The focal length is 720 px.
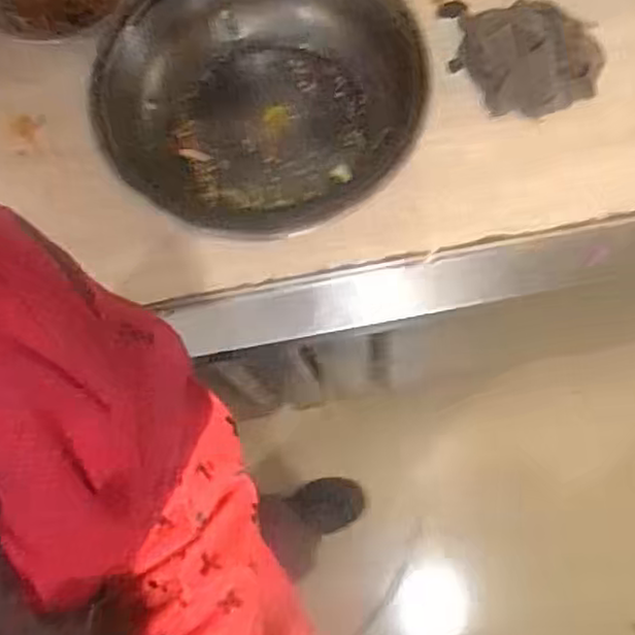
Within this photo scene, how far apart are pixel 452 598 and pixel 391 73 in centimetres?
110.2

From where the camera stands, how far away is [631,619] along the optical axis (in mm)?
1396

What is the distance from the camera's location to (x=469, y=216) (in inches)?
30.54

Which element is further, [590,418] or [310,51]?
[590,418]

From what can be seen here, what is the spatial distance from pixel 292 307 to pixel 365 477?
0.849m

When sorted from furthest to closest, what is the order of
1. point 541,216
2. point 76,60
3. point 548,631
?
point 548,631 → point 76,60 → point 541,216

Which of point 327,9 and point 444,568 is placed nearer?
point 327,9

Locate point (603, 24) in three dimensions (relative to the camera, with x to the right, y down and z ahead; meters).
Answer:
(0.346, -0.356, 0.814)

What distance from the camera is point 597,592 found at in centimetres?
143.3

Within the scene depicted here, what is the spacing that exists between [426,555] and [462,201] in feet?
3.129

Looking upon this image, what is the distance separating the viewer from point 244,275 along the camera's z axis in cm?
78.8

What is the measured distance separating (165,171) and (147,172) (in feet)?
0.060

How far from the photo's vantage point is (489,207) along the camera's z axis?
2.556 feet

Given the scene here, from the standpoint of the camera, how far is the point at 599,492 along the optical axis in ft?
4.845

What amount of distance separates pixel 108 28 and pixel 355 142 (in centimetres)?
31.6

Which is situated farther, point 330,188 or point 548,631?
point 548,631

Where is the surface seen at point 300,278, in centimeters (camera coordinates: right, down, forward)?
(-1.6, -4.4, 78.1)

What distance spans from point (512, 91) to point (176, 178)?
0.394 metres

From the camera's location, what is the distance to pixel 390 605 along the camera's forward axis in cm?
149.6

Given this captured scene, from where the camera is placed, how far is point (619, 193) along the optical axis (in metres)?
0.766

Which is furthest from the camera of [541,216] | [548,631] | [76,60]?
[548,631]

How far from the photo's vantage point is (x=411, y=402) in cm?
142.1

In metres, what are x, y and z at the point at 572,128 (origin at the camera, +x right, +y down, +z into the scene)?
(0.297, -0.221, 0.797)
